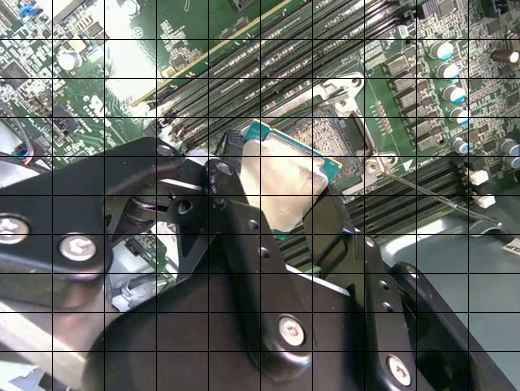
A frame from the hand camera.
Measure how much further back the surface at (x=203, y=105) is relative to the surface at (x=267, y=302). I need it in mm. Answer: about 119 mm
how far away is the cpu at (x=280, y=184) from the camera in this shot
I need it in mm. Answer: about 144 mm
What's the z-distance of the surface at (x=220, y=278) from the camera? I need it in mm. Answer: about 74 mm
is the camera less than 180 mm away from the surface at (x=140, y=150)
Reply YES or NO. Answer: YES
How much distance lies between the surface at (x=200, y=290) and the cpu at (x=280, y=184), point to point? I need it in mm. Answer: about 82 mm
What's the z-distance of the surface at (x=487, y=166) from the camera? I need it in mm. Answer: about 207 mm
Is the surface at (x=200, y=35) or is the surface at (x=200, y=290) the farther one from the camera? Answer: the surface at (x=200, y=35)
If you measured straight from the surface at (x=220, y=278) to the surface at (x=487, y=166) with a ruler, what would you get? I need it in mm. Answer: about 210 mm
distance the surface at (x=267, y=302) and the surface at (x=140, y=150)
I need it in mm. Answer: about 61 mm
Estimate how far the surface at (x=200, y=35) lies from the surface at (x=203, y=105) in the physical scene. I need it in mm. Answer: about 37 mm
